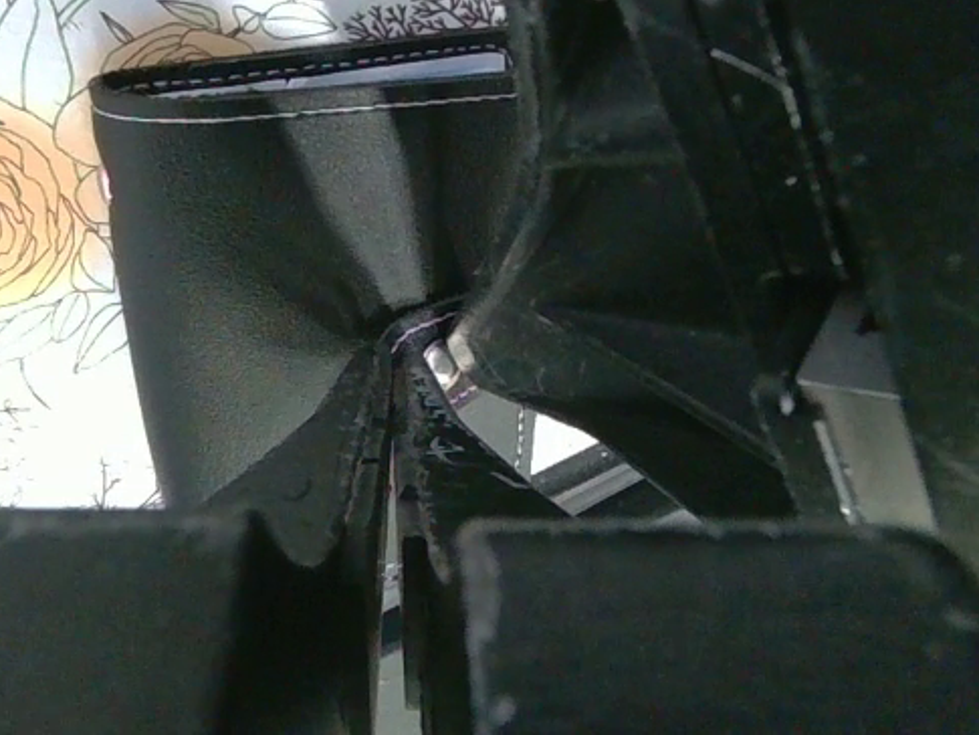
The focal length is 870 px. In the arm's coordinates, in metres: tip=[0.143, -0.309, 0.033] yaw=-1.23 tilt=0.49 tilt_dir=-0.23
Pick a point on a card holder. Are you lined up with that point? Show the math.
Card holder: pixel (311, 164)
Where the gripper would land: (356, 303)
Offset right in the image ~ -0.011 m
Offset up in the image ~ 0.036 m
Image right, in the arm's axes = (cos(yaw), sin(yaw)) = (cos(-1.23), sin(-1.23)) = (0.334, -0.942)
Image up, in the arm's axes = (-sin(yaw), cos(yaw)) = (0.942, 0.334)
Move = offset right * image right + offset up * image up = -0.011 * (0.334, -0.942) + 0.036 * (0.942, 0.334) = (0.030, 0.022) m
Target = tip + move = (0.143, -0.309) + (0.030, 0.022) = (0.173, -0.287) m
Length of the move = sqrt(0.030**2 + 0.022**2) = 0.037 m
Lined up (within 0.02 m)? 0.037 >= 0.02, so no
